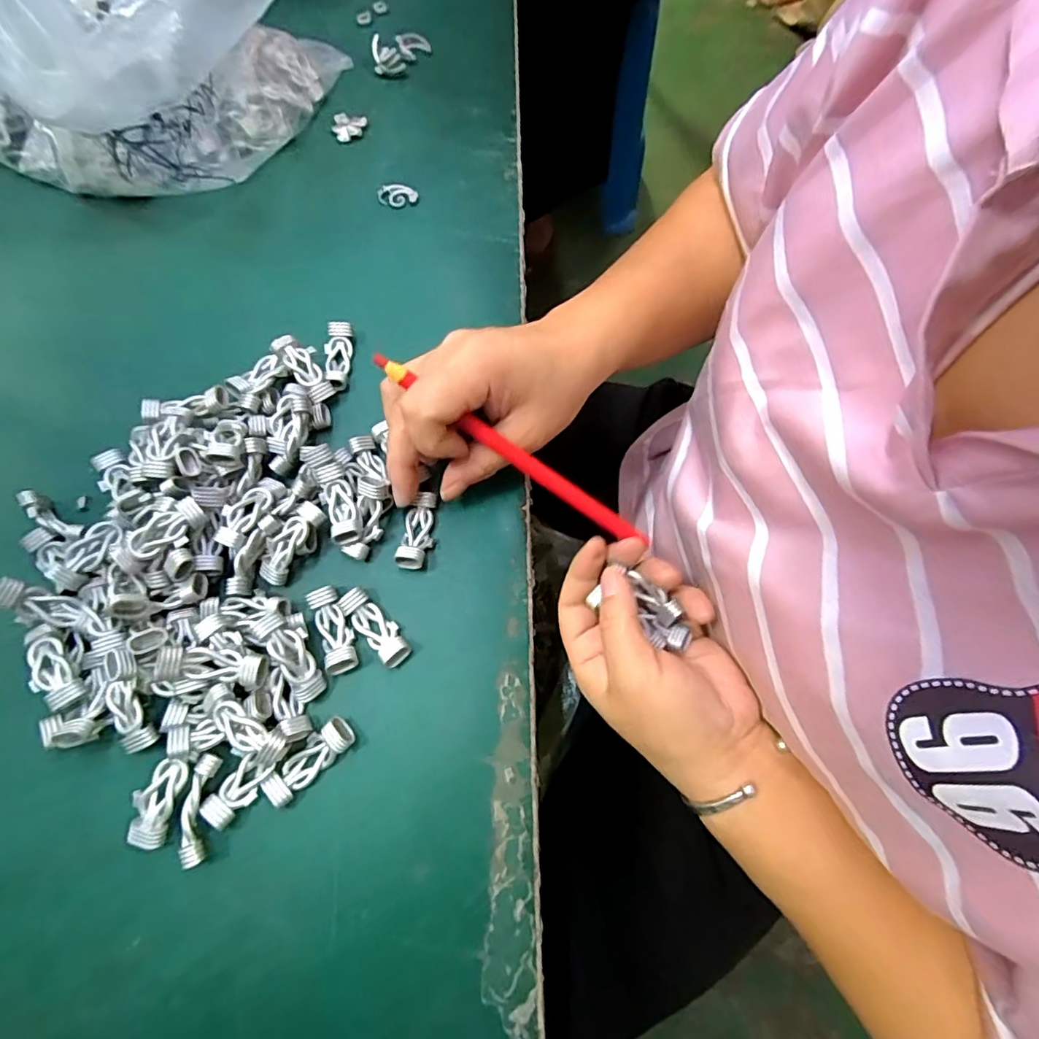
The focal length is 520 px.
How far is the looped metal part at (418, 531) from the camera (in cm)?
28.4
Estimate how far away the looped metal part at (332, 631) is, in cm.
26.5
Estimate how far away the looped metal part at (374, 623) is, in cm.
26.6
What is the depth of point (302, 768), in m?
0.238
